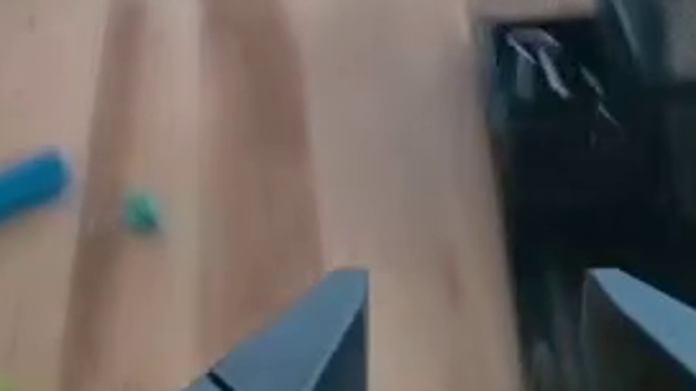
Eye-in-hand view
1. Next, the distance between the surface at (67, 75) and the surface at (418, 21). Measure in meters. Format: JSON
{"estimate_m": 0.154}
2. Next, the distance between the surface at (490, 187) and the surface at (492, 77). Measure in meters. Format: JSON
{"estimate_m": 0.053}
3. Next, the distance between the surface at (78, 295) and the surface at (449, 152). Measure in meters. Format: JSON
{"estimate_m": 0.139}
